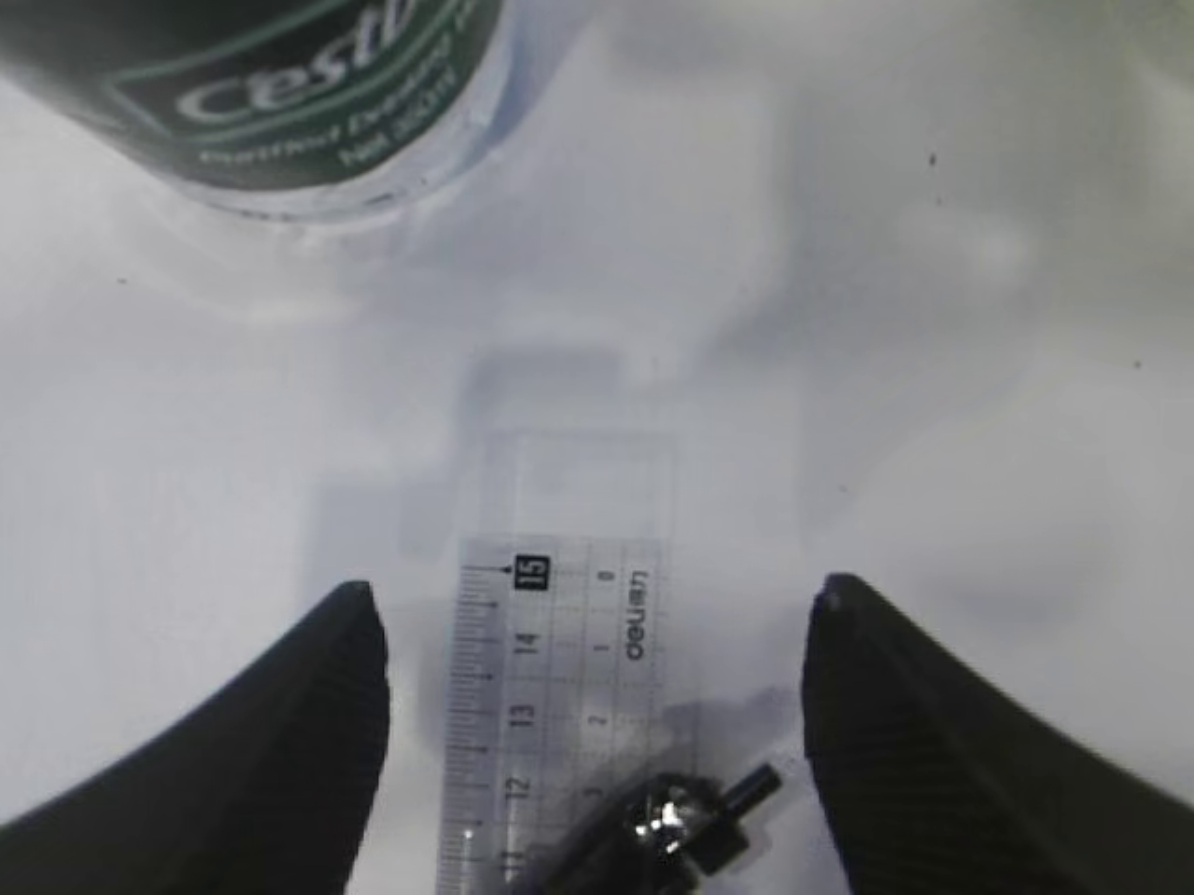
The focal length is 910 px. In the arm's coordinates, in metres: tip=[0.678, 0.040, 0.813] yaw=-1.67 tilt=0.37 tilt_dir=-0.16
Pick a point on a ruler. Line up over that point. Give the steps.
Ruler: at (556, 718)
Going straight down, the gripper lands at: (586, 567)
Offset right in the picture ≈ -0.005 m
Offset up in the picture ≈ -0.023 m
Picture right, in the arm's axes = (cos(yaw), sin(yaw)) = (cos(-1.67), sin(-1.67)) = (-0.099, -0.995)
Picture up, in the arm's axes = (-sin(yaw), cos(yaw)) = (0.995, -0.099)
Move = offset right × picture right + offset up × picture up = -0.005 × (-0.099, -0.995) + (-0.023) × (0.995, -0.099) = (-0.022, 0.007) m
Goal = tip + move = (0.678, 0.040) + (-0.022, 0.007) = (0.656, 0.047) m
Length of the move = √((-0.022)² + 0.007²) = 0.023 m
Lined up before the move (within 0.02 m)? 0.023 ≥ 0.02, so no
